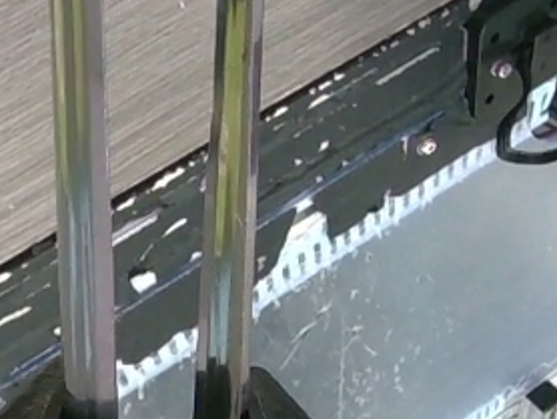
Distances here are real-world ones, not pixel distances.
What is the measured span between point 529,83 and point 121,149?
9.32 inches

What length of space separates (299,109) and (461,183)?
16.3 centimetres

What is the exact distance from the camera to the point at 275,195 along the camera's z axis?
411mm

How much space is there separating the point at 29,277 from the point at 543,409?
628 millimetres

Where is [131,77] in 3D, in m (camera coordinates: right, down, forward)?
(-0.059, -0.053, 0.318)

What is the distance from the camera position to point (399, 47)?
0.41 metres

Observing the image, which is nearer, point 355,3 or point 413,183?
point 355,3

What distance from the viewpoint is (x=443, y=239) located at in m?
0.54

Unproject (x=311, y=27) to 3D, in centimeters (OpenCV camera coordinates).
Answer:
(1.4, -8.0, 36.2)

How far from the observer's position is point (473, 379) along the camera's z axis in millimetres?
715

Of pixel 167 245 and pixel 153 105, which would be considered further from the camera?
pixel 167 245

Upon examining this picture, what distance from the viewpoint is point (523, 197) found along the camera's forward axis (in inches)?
22.37

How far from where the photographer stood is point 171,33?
318 mm

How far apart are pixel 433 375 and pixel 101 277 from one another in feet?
1.91

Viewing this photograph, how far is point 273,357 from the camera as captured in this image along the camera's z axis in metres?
0.50

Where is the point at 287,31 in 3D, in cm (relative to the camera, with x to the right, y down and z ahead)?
(0.3, -7.7, 35.6)

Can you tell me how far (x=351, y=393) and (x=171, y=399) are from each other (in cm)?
17.9

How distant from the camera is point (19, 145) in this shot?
302mm

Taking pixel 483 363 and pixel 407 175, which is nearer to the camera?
pixel 407 175

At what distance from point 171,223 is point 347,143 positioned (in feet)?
0.34

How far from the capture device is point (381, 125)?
430 mm

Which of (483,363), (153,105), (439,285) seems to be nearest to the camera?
(153,105)

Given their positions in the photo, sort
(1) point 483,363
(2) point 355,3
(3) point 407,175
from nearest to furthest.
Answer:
1. (2) point 355,3
2. (3) point 407,175
3. (1) point 483,363
